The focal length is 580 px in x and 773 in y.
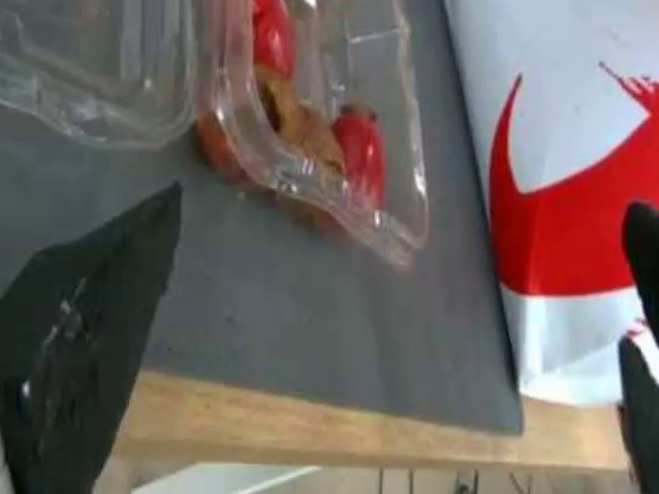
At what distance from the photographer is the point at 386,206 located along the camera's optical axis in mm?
206

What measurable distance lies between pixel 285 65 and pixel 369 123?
39 millimetres

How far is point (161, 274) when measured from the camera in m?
0.119

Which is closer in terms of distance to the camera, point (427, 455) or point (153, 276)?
point (153, 276)

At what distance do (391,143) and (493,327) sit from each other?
0.152 metres

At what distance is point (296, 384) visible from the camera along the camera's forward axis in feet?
0.573

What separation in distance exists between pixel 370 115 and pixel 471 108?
0.179 metres

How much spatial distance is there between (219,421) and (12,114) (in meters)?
0.071

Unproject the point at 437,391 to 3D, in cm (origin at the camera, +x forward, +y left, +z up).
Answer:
(25.2, -4.8, -4.7)

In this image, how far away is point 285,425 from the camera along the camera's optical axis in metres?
0.168

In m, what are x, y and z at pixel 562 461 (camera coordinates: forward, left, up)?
(0.394, -0.162, -0.111)

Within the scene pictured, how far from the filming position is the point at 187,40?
163 millimetres

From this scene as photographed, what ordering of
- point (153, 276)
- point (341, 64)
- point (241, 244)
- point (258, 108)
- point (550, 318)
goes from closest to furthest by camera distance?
point (153, 276) < point (258, 108) < point (241, 244) < point (341, 64) < point (550, 318)

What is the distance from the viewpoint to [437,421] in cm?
24.7

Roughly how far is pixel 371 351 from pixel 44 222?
124mm

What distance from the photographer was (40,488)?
0.079 meters

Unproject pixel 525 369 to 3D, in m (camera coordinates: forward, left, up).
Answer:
(0.328, -0.113, -0.053)

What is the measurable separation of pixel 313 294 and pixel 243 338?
0.121ft

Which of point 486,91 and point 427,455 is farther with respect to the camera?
point 486,91

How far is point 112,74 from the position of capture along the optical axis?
0.141 meters

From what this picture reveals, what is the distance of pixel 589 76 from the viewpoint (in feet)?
0.974

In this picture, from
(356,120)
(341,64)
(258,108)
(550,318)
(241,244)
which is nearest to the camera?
(258,108)

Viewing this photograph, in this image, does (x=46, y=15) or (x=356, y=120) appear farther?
(x=356, y=120)
